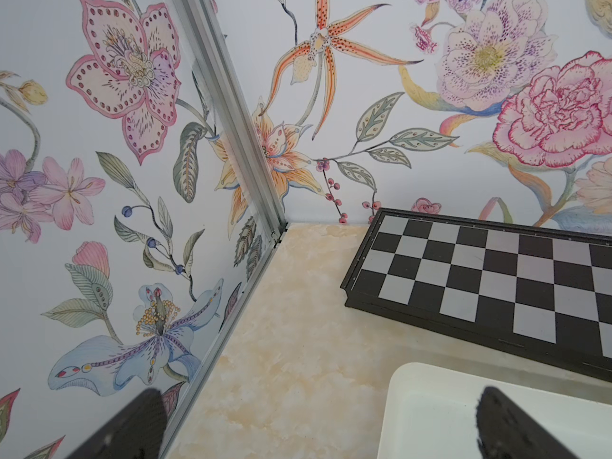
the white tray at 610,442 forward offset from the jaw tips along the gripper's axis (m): 0.101
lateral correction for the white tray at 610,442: right
